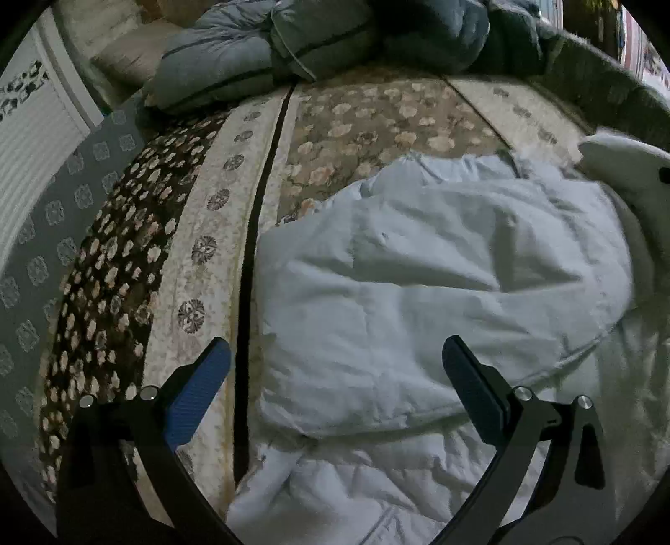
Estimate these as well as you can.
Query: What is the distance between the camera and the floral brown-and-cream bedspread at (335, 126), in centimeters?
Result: Around 44.2 centimeters
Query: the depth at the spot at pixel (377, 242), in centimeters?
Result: Around 21.5 centimeters
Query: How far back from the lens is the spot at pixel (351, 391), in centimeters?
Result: Around 16.0 centimeters
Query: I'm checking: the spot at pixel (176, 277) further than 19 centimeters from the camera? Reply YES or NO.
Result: YES
